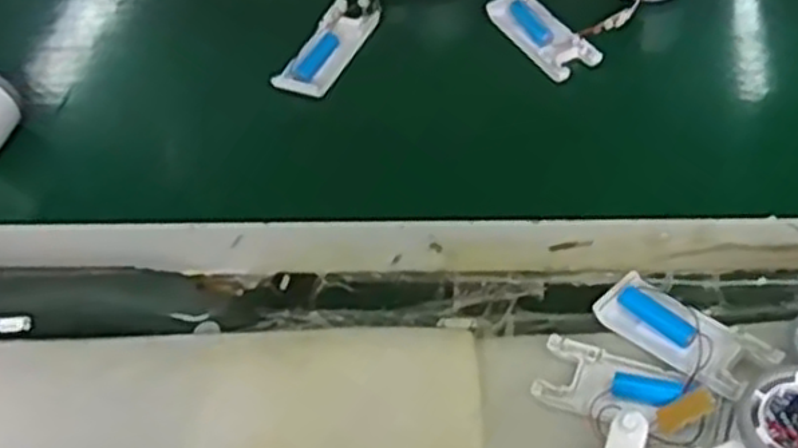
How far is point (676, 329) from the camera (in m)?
0.486
